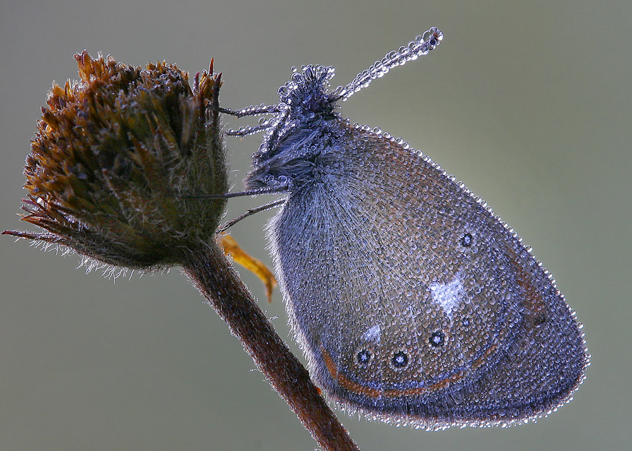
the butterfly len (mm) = 21
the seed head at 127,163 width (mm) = 11
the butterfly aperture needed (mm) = 12
